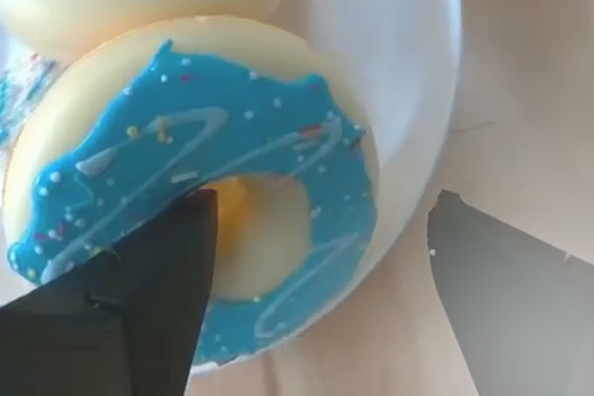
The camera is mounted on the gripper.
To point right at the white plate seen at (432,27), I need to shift 3.1 cm right and 3.8 cm up.
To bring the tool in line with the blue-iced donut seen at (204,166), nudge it left.
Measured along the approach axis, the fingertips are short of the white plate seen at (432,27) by 4.2 cm.
